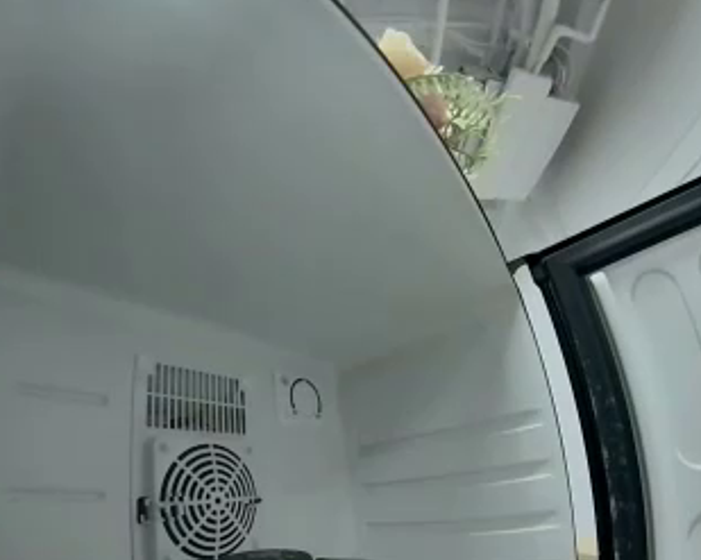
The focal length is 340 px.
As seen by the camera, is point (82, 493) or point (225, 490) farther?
point (225, 490)

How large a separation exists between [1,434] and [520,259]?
399mm

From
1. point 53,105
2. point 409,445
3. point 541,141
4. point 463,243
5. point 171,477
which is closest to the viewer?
point 53,105

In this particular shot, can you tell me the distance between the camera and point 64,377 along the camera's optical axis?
14.8 cm

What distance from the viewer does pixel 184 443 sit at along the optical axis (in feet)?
0.613

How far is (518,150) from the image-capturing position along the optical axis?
2.378 metres

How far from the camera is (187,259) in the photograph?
0.191 metres

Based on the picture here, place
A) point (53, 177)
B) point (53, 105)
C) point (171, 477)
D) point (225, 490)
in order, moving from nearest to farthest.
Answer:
point (53, 105)
point (53, 177)
point (171, 477)
point (225, 490)

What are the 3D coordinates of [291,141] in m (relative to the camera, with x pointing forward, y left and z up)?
(0.151, 0.023, 0.060)

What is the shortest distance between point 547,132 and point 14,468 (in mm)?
2828

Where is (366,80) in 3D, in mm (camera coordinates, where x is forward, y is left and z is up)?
(137, -8, 79)

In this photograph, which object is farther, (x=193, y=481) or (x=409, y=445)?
(x=409, y=445)

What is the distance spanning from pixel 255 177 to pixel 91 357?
5.67 inches

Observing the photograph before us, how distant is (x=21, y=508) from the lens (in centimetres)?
9.1

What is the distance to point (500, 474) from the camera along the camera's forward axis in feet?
0.796

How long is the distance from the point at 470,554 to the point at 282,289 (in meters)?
0.263

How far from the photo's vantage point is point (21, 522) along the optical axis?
8.8 centimetres

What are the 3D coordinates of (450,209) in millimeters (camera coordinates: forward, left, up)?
(207, -57, 41)

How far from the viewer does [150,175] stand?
0.141 meters

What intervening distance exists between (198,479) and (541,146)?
9.188ft

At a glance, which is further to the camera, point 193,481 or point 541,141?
point 541,141

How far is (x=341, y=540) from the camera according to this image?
259 mm

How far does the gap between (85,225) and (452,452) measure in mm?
312
